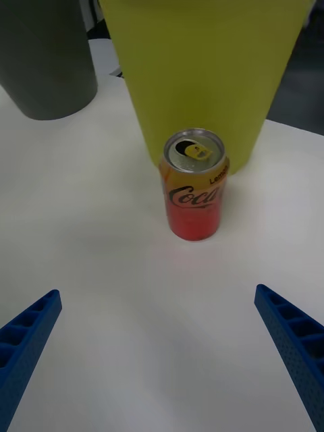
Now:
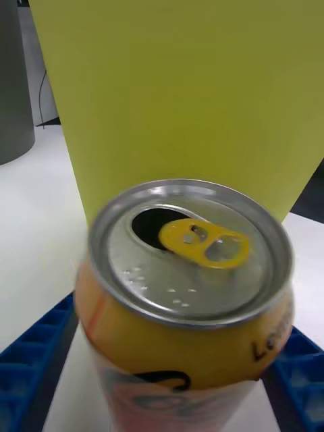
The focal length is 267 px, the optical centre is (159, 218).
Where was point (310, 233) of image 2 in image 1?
[291, 139]
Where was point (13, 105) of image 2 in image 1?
[83, 66]
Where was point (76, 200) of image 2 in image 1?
[135, 130]
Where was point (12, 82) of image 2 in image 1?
[81, 50]
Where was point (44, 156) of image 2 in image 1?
[107, 98]
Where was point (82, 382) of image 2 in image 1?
[153, 220]
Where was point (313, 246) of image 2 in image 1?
[290, 148]
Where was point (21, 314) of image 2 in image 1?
[120, 195]
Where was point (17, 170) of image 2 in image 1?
[93, 112]
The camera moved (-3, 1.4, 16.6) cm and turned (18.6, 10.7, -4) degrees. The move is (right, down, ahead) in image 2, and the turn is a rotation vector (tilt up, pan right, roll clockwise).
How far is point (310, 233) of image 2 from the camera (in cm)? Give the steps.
Match in image 1: (291, 139)
Lens distortion: small
With the camera's turn undone = (291, 139) rotated by (-18.6, -10.7, 4) degrees = (232, 237)
Disparity in x = 232 - 310 = -78 px
Pixels from centre = 232 - 159 = 73 px
Depth = (focal length * move right - pixels from centre * move ahead) / disparity = (267 * (-3) - 73 * 16.6) / (-78) = (-801 - 1211.8) / (-78) = -2012.8 / (-78) = 25.8 cm
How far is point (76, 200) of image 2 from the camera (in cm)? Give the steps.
Match in image 1: (135, 130)
Lens distortion: small
With the camera's turn undone = (135, 130) rotated by (-18.6, -10.7, 4) degrees = (89, 215)
Disparity in y = 215 - 200 = 15 px
Pixels from centre = 215 - 218 = -3 px
Depth = (focal length * move down - pixels from centre * move ahead) / disparity = (267 * 1.4 - (-3) * 16.6) / 15 = (373.8 - (-49.8)) / 15 = 423.6 / 15 = 28.2 cm
